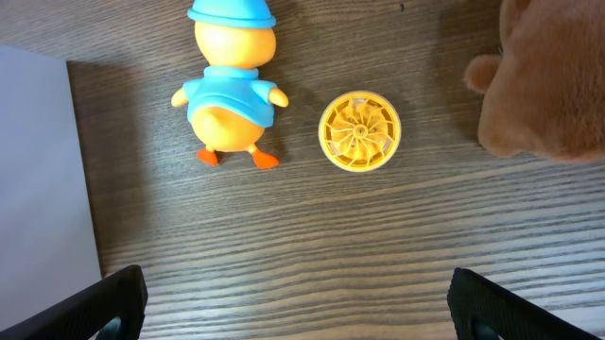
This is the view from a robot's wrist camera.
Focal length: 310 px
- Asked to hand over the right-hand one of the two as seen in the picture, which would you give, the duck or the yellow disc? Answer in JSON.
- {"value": "the yellow disc"}
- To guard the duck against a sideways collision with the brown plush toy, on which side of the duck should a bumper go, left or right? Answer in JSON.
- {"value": "right"}
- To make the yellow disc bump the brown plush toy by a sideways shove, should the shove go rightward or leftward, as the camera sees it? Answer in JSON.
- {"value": "rightward"}
